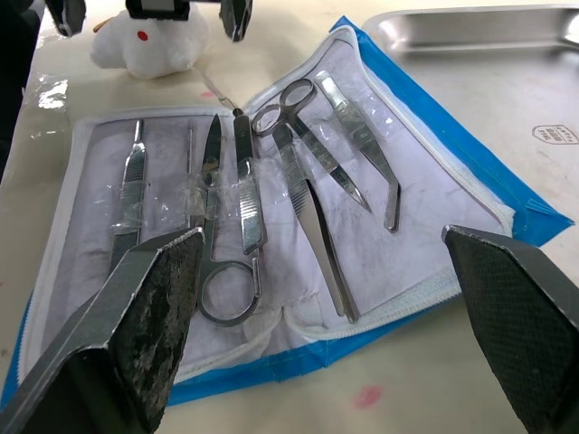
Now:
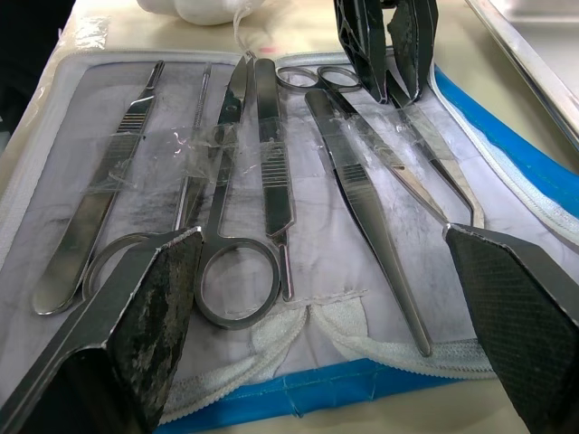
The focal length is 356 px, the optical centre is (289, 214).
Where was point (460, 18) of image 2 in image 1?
hidden
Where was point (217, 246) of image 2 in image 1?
[211, 268]
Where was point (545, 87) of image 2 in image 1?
hidden
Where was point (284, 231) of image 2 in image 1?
[263, 253]
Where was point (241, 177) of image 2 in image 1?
[227, 212]
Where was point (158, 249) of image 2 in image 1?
on the gripper
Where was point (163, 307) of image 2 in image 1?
on the gripper
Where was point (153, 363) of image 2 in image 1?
on the gripper
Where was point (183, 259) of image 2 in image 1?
on the gripper
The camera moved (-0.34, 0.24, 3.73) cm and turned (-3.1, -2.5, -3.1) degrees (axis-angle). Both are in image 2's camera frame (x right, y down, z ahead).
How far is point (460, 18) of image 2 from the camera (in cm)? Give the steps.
Match in image 1: hidden, so can't triangulate
Depth ≈ 20.5 cm
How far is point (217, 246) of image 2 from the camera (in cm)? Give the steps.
Match in image 1: (211, 268)
Lens distortion: small
With the camera's turn undone = (211, 268) rotated by (3.1, 2.5, 3.1) degrees = (225, 244)
Shift in x = 225 - 217 = 8 px, too small to triangulate
Depth ≈ 10.3 cm
